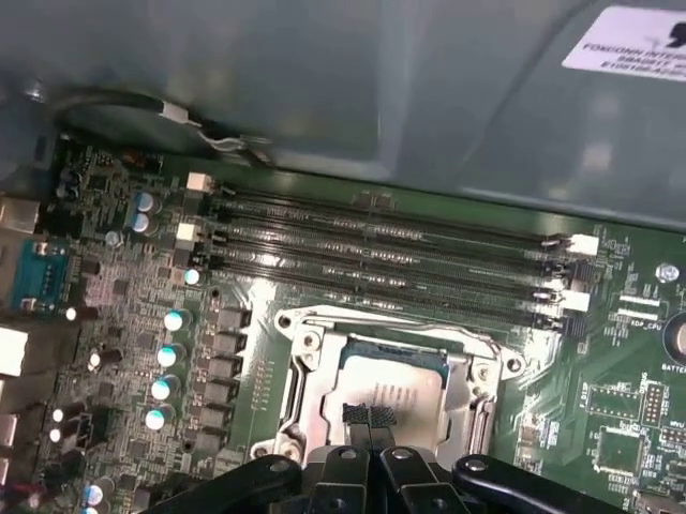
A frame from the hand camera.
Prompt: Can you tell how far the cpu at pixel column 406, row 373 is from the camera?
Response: 0.168 meters.

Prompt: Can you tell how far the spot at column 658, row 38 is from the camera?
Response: 0.063 meters.

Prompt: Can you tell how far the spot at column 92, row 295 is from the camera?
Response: 0.189 meters.

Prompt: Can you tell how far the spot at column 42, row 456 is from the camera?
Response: 0.182 meters.

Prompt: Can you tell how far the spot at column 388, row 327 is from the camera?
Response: 0.175 meters.

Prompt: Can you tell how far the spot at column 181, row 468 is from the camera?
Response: 0.182 meters.

